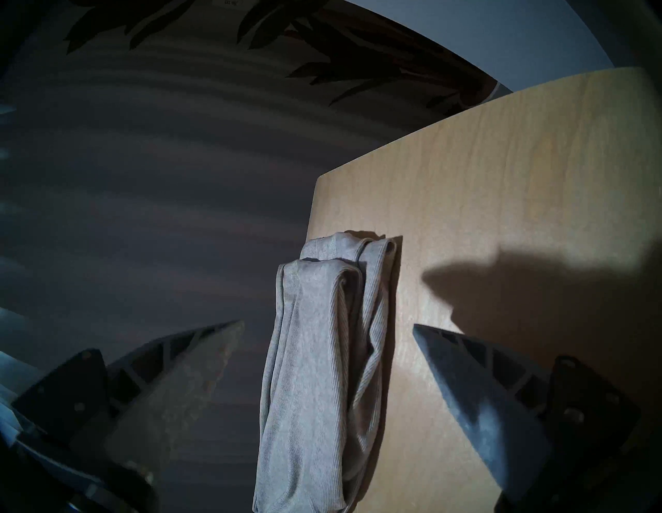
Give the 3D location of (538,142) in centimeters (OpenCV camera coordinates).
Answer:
(9.1, -4.8, 9.2)

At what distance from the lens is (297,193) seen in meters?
0.913

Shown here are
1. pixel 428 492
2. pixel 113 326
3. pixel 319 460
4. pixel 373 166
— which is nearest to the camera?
pixel 428 492

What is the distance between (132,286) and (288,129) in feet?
2.553

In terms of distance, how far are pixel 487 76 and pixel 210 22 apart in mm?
972

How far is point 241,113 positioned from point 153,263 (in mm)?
596

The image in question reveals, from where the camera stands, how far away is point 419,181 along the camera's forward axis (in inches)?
6.65

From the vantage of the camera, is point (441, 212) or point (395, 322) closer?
point (441, 212)

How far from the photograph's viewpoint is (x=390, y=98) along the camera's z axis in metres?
0.948

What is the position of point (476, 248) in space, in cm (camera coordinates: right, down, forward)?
(7.4, -0.3, 12.0)

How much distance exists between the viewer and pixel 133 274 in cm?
79.7

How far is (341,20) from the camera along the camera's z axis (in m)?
0.604

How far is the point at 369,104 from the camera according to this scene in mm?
930

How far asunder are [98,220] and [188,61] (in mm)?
619

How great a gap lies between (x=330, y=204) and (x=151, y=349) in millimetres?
298

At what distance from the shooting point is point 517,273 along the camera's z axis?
0.098 metres

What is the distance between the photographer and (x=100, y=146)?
27.44 inches

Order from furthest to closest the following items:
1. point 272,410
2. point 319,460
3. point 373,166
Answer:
point 272,410 → point 373,166 → point 319,460

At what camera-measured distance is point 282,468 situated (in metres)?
0.292

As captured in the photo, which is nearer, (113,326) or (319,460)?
(319,460)

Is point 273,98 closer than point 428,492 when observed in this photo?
No

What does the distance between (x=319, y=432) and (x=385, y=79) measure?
0.918m

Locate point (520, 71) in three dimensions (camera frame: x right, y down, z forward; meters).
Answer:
(0.296, -0.281, 0.308)
